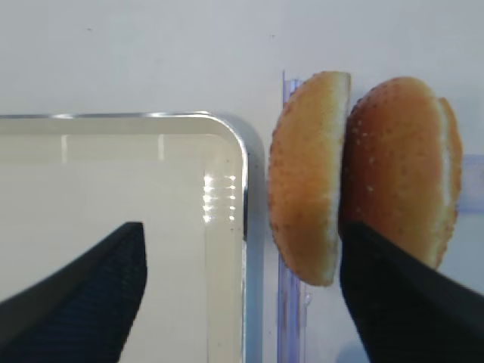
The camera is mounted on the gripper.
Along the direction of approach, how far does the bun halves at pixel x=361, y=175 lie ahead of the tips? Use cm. 3.0
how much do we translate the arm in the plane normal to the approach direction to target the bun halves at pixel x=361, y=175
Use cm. 4.7 to the right, then 1.3 up
